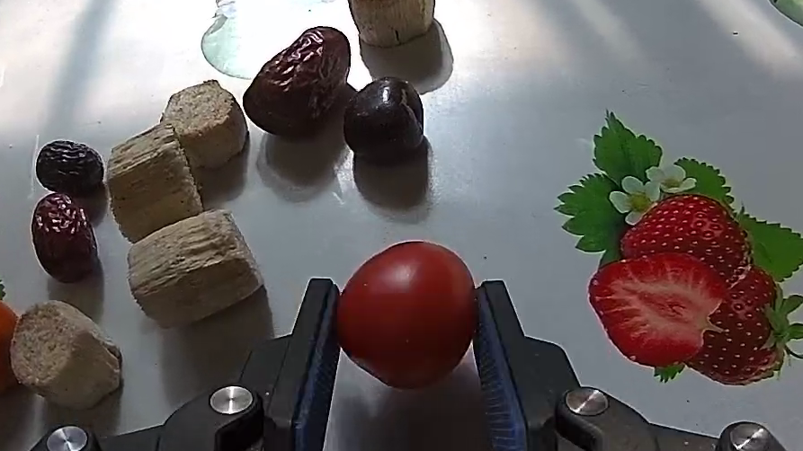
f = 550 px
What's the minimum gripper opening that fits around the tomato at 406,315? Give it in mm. 29
